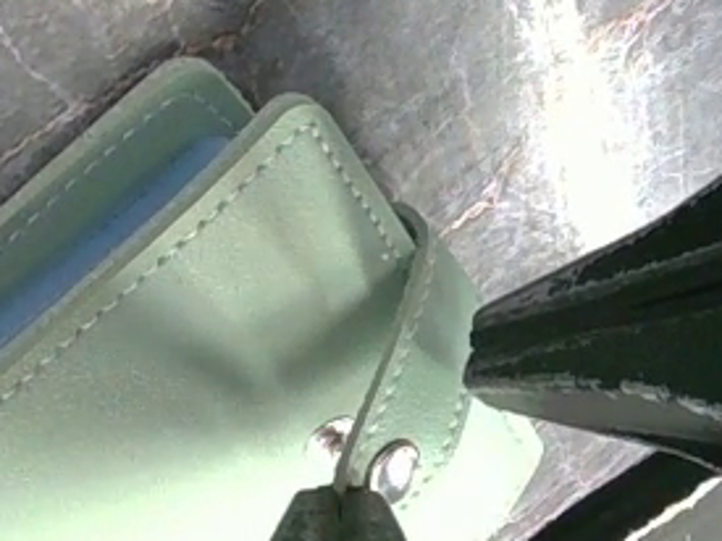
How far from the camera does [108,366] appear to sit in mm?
132

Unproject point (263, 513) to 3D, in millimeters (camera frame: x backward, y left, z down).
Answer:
(-159, 14, 34)

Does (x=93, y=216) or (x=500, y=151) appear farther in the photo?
(x=500, y=151)

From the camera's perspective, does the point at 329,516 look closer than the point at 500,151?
Yes

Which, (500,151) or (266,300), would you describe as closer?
(266,300)

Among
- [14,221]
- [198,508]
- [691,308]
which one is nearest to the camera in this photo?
[691,308]

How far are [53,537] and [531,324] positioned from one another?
0.218 ft

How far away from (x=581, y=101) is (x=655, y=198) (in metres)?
0.03

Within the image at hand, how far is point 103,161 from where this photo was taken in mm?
133

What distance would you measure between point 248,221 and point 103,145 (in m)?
0.02

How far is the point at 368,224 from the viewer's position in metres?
0.14

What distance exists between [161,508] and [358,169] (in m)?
0.05

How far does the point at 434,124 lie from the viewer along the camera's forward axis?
164 millimetres

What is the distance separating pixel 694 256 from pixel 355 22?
57 mm

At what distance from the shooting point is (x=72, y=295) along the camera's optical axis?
0.13m

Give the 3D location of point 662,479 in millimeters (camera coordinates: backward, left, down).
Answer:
(-281, -75, 52)

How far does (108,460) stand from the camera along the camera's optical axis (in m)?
0.14

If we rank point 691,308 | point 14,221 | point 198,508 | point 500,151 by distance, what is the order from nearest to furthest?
point 691,308
point 14,221
point 198,508
point 500,151

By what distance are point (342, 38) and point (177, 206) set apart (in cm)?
3.5

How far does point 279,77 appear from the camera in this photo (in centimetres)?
14.5

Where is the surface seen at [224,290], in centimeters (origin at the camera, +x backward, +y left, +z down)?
(-13.5, 1.6, 0.3)

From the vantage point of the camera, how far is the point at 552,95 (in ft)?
0.57

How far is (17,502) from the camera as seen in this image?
137 millimetres
